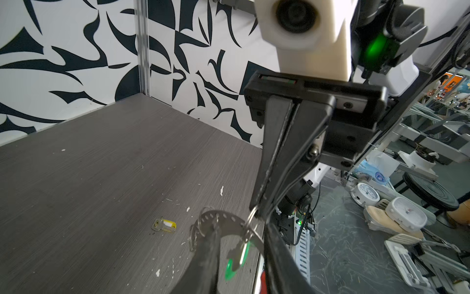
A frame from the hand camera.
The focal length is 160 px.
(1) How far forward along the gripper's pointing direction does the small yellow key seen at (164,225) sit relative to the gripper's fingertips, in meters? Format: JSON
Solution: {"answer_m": 0.204}
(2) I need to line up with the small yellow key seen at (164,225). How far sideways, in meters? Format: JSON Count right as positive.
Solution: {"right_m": -0.179}
